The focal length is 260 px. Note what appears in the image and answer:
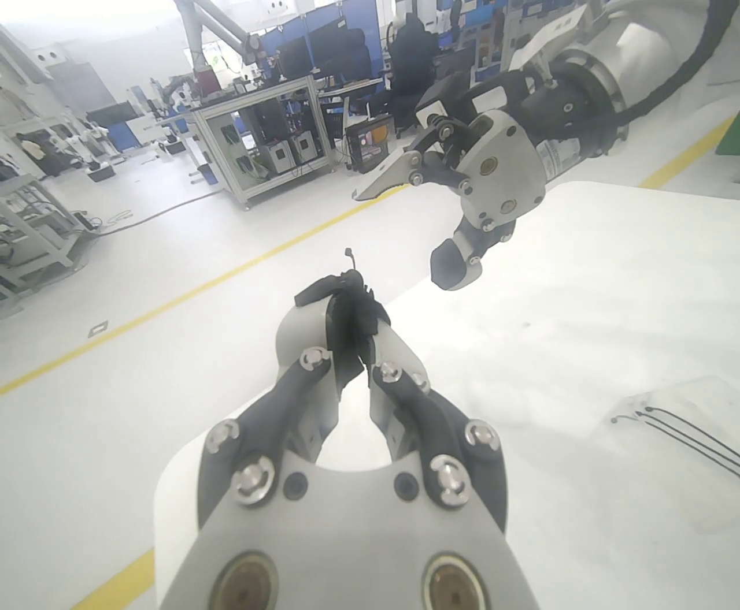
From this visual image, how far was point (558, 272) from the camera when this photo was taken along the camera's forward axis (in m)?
0.43

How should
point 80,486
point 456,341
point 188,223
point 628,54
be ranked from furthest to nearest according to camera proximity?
point 188,223, point 80,486, point 456,341, point 628,54

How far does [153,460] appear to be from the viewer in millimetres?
1073

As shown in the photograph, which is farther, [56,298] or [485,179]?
[56,298]

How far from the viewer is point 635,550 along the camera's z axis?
0.21 m

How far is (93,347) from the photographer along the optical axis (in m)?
1.71

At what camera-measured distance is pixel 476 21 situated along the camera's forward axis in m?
4.35

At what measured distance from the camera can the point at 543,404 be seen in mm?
299

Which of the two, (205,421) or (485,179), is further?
(205,421)

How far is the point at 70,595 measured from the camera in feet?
2.62

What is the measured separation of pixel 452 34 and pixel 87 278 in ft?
18.80

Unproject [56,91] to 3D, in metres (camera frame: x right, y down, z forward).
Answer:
(-5.275, -3.722, 4.537)

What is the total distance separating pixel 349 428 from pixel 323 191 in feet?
9.28

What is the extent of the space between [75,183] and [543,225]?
830.9cm

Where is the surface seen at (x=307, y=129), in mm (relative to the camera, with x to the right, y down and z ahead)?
(-555, -1977, 2943)

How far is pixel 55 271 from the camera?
2726 mm

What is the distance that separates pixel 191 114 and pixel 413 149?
3.07 m

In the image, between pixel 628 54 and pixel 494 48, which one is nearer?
pixel 628 54

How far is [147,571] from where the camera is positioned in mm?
799

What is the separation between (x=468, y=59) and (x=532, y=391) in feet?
17.87

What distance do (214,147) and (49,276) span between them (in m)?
2.20

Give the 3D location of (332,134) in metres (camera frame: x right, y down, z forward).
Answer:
(-0.272, -1.972, 3.026)

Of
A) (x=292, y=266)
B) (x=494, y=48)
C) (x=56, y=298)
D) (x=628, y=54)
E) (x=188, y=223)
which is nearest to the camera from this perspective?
(x=628, y=54)
